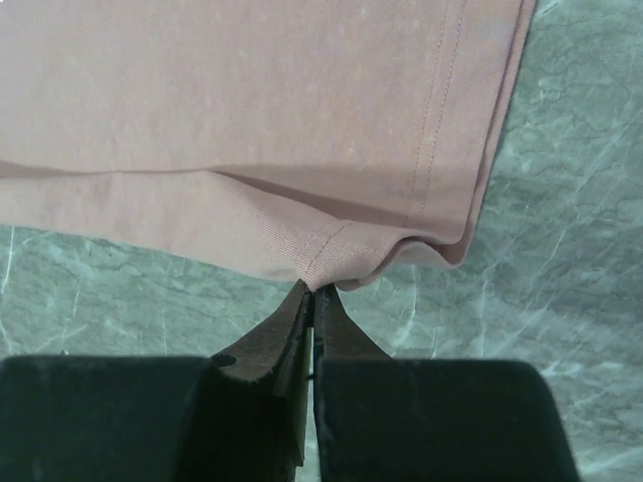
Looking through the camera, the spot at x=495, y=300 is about 0.18 metres away.
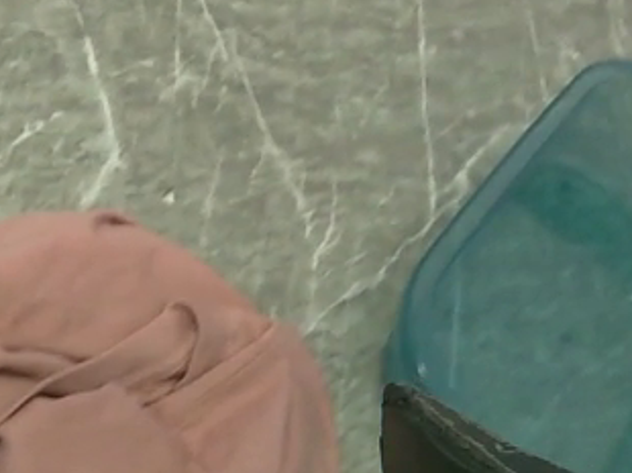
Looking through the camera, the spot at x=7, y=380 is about 0.33 metres away.
